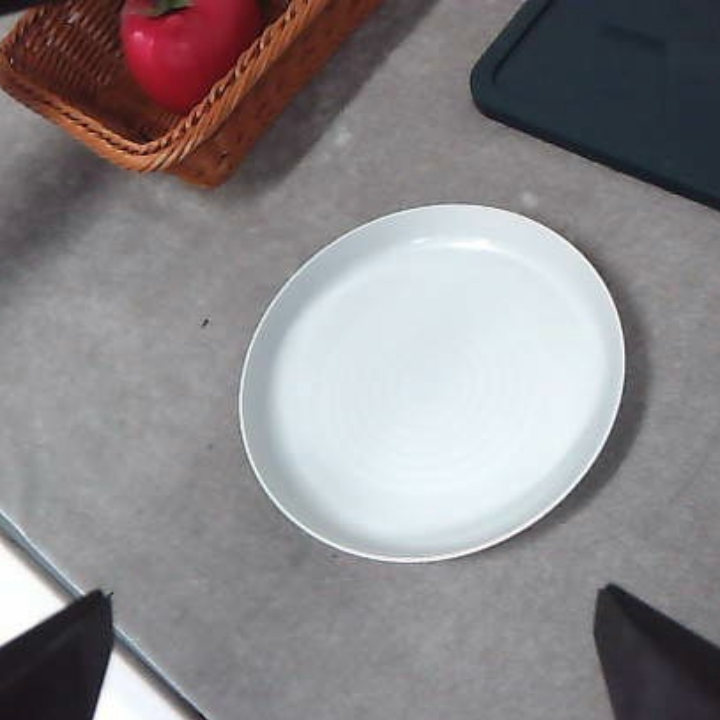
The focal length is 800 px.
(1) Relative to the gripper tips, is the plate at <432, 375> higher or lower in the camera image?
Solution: higher
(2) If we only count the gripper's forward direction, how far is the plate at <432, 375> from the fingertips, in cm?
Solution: ~26.8 centimeters
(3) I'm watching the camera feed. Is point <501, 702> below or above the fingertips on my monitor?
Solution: below
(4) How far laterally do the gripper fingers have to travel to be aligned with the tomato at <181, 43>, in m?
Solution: 0.099 meters to the left
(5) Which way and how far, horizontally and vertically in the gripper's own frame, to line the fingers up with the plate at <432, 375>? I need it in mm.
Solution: 38 millimeters to the right, 48 millimeters down
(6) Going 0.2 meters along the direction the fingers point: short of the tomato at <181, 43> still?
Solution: yes
